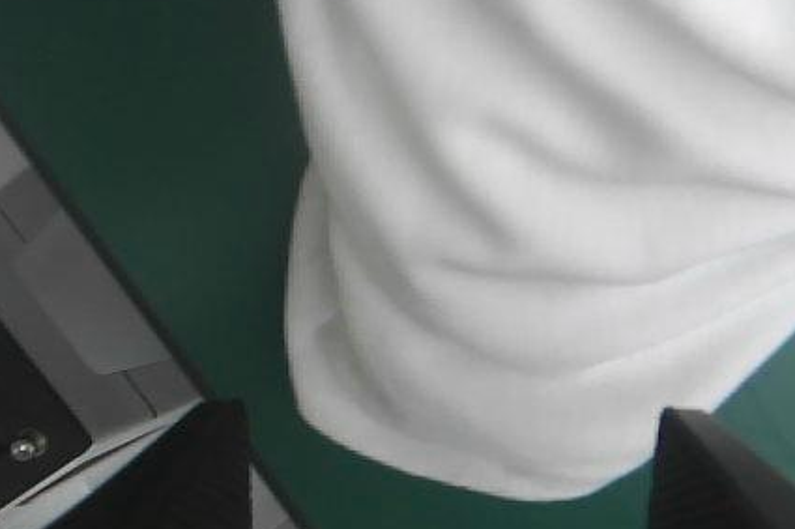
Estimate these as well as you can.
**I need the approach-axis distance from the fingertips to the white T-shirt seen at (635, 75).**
0.7 centimeters

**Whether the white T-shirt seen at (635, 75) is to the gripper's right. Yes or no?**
yes

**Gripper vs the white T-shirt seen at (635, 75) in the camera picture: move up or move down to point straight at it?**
up

